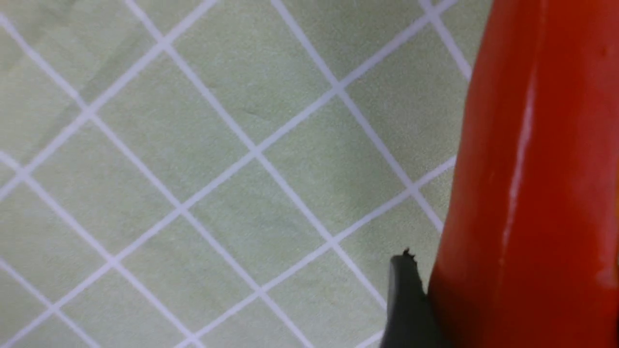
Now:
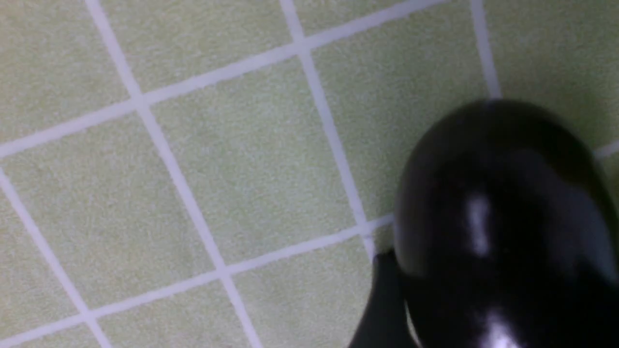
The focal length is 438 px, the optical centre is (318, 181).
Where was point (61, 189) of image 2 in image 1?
out of view
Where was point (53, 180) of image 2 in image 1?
out of view
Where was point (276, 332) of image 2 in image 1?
out of view
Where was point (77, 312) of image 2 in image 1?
out of view
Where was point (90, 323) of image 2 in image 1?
out of view
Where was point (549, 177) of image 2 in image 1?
out of view
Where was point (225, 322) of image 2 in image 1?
out of view
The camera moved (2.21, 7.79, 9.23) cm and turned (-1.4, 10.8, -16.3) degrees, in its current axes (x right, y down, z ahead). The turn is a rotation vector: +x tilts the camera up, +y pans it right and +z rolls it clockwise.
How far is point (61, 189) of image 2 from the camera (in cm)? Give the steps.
Match in image 1: out of view, so can't triangulate
Estimated depth ≈ 10.6 cm
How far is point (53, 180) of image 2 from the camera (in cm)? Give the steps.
Match in image 1: out of view, so can't triangulate
Estimated depth ≈ 10.5 cm
